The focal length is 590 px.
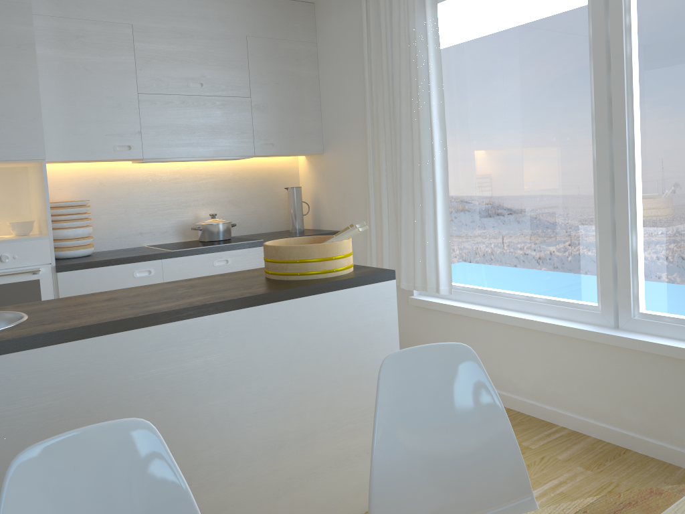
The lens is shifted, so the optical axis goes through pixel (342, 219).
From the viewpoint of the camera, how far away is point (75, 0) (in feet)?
11.7

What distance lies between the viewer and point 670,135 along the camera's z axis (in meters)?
2.59

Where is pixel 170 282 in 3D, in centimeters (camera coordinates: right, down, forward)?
(-72, 26, 249)

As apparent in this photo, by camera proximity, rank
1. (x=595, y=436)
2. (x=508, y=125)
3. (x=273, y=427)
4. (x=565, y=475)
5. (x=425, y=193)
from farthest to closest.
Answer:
(x=425, y=193)
(x=508, y=125)
(x=595, y=436)
(x=565, y=475)
(x=273, y=427)

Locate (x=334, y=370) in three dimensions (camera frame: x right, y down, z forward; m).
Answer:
(-0.03, 0.58, 2.28)

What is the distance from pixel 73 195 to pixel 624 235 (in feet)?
10.9

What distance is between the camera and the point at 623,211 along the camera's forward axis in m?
2.76

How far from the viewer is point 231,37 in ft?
13.6

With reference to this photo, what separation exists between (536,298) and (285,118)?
224 cm

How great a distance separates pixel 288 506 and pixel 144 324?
90 centimetres

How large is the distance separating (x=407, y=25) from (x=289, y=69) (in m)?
1.13

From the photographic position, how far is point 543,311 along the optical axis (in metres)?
3.16

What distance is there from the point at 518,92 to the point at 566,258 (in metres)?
0.93

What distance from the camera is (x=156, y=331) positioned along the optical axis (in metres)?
1.87

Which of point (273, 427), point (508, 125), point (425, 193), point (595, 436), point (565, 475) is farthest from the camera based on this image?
point (425, 193)

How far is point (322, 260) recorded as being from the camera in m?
2.34

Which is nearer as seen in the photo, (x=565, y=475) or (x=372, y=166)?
(x=565, y=475)

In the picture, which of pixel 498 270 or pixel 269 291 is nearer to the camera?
pixel 269 291

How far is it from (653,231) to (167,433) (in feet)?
7.26

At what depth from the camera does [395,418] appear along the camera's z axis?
1444 millimetres

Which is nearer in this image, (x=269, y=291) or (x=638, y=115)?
(x=269, y=291)

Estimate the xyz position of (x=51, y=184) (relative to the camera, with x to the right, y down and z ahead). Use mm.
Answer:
(-1900, -230, 3861)

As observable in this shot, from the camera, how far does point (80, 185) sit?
3963mm
